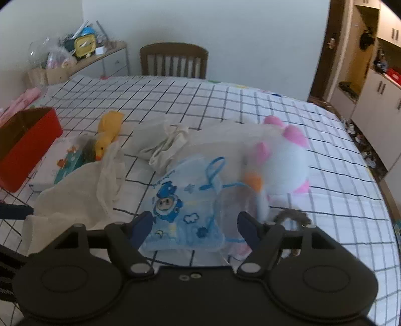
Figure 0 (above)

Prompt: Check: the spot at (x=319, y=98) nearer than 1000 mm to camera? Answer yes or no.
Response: no

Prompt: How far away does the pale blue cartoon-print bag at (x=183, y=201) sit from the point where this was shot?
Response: 188 mm

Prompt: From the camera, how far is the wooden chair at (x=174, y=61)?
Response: 1024 mm

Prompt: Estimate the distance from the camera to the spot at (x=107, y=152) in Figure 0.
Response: 242 mm

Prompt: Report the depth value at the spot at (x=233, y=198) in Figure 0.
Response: 183 mm

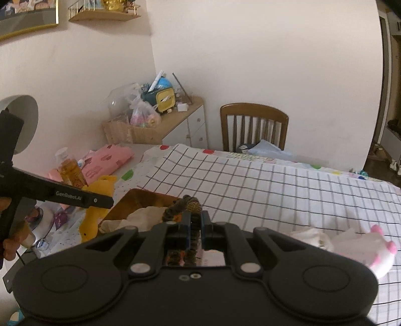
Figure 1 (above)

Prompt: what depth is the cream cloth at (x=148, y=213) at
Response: 401 mm

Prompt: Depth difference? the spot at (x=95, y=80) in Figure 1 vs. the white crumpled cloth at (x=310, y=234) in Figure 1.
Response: 473 mm

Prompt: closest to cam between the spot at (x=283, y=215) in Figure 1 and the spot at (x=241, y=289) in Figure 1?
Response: the spot at (x=241, y=289) in Figure 1

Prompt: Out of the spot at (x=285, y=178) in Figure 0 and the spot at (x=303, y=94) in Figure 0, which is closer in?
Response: the spot at (x=285, y=178) in Figure 0

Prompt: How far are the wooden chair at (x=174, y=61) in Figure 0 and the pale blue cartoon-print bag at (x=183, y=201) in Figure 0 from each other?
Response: 1112 mm

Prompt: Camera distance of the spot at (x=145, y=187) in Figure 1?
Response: 541 mm

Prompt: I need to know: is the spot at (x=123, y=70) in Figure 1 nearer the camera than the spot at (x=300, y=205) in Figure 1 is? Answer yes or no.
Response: no

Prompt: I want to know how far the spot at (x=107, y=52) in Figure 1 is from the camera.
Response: 781 mm

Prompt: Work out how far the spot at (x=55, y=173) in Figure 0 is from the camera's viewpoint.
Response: 218 mm

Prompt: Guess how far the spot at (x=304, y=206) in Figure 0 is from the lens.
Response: 225 mm

